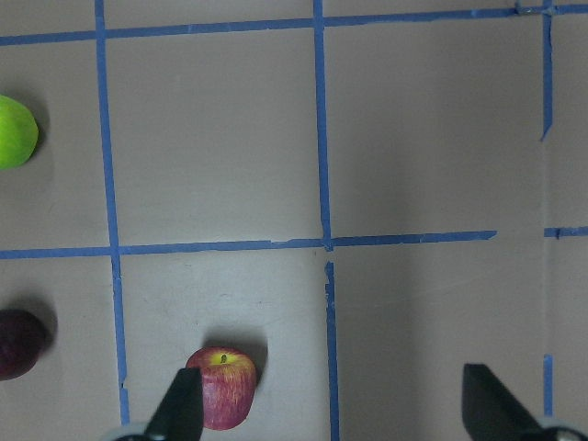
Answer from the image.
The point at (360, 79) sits forty-six centimetres from the camera.
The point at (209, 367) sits forty-two centimetres from the camera.
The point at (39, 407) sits forty-nine centimetres from the camera.
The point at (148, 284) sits forty-eight centimetres from the camera.
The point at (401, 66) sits forty-six centimetres from the camera.
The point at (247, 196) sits forty-seven centimetres from the camera.
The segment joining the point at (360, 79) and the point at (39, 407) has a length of fifty-two centimetres.
